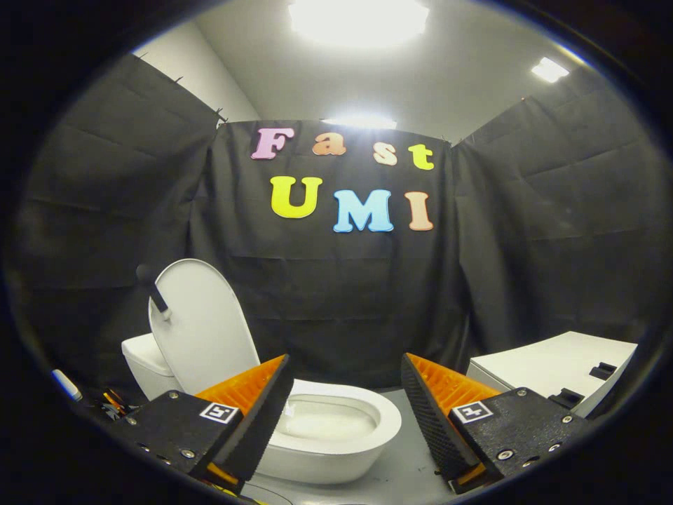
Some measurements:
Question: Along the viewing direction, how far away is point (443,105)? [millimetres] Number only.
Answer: 2121

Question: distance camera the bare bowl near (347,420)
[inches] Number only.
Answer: 17

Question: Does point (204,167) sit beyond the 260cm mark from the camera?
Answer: No.

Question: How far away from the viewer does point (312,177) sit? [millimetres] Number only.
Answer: 1342

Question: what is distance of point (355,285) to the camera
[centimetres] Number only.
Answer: 125

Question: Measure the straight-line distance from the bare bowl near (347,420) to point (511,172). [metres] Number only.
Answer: 1.50

